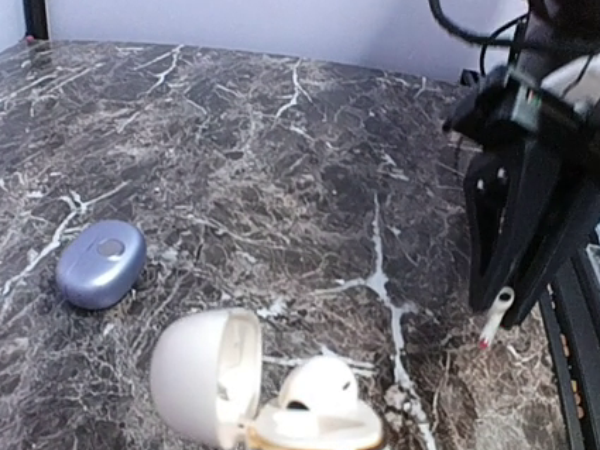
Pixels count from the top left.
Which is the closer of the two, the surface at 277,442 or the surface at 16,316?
The surface at 277,442
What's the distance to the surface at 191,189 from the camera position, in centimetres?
36.3 cm
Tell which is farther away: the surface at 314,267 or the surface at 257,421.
The surface at 314,267
